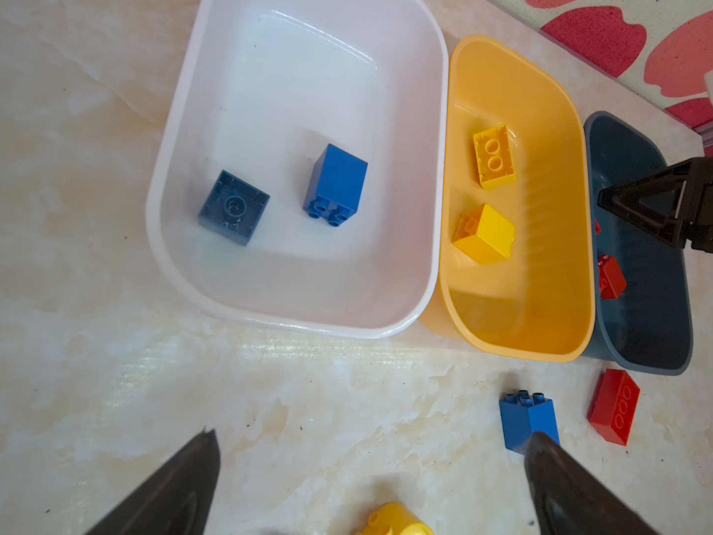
Operator: Which would be the incorrect pick if the instruction was 'take the one on the right in this view', the blue lego @ (336, 182) or the small blue brick @ (528, 415)?
Robot: the blue lego
Operator: If paper is unrolled rightward across the image from beyond both, which of the square yellow brick @ (485, 232) or the blue lego @ (336, 182) vanishes under it first?
Robot: the blue lego
Operator: Which border of the frame, left or right, lies nearest the square yellow brick @ (485, 232)?
Robot: right
Operator: If someone wants to set a spoon beside the small blue brick @ (528, 415) on the same side as the gripper, which side, right or left, in the camera's view should they use?
Robot: left
Operator: Tearing strips off a print of this image starting at its bottom, which of the small blue brick @ (528, 415) or the blue lego @ (336, 182) is torn away first?
Robot: the small blue brick
